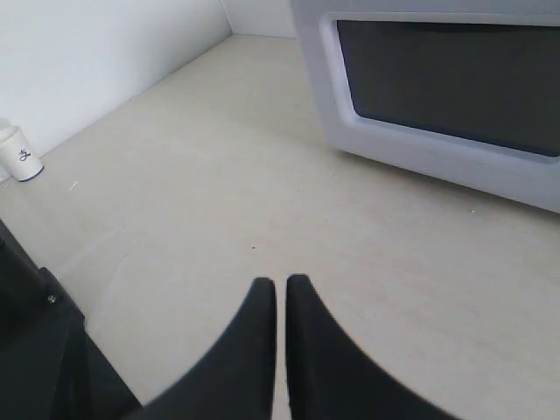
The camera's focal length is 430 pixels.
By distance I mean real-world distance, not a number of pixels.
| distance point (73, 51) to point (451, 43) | 74.5 centimetres |
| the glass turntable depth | no glass turntable in this image |
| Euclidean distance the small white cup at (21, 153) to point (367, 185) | 63.2 centimetres |
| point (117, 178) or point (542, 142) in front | point (542, 142) |
